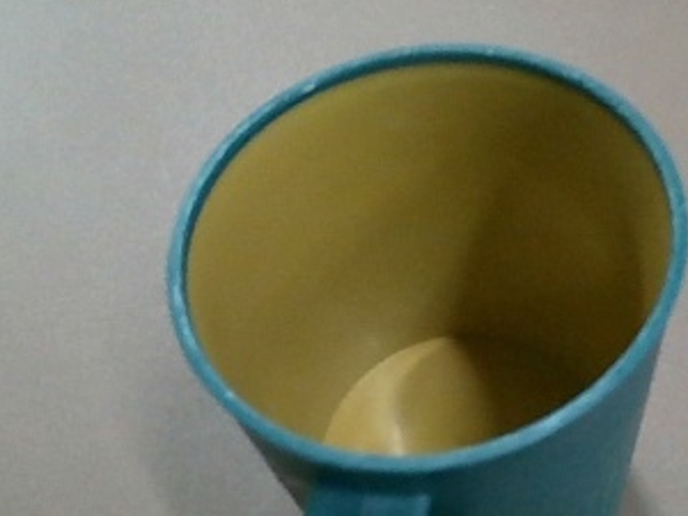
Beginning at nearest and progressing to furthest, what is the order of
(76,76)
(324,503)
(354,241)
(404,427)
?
(324,503) → (354,241) → (404,427) → (76,76)

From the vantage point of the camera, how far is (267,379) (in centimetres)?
18.1

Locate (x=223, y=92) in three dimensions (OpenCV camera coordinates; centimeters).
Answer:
(-4.1, -5.6, 31.3)

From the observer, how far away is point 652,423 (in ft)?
0.696

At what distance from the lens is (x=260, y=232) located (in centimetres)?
16.9

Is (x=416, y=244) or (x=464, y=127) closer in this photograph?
(x=464, y=127)

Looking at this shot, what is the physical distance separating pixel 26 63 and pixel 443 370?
209 millimetres

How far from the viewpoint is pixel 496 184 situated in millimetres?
183

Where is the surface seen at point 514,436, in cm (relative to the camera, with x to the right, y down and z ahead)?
(2.4, 2.5, 12.1)

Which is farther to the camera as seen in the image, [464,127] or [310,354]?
[310,354]

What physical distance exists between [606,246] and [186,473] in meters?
0.122

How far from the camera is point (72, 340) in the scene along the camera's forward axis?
0.261 m

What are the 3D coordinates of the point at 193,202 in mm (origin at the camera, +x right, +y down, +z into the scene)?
(-25, -9, 150)

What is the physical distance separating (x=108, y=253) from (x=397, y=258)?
4.43 inches

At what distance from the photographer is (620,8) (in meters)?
0.303

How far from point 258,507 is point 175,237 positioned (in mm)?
97

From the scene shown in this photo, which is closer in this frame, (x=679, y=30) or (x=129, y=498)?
(x=129, y=498)

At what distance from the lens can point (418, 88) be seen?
6.54 inches

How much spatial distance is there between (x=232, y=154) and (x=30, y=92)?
0.203 meters

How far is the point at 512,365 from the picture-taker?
0.741 feet

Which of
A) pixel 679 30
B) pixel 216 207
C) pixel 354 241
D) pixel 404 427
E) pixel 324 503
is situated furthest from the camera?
pixel 679 30

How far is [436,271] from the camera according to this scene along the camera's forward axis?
0.691ft
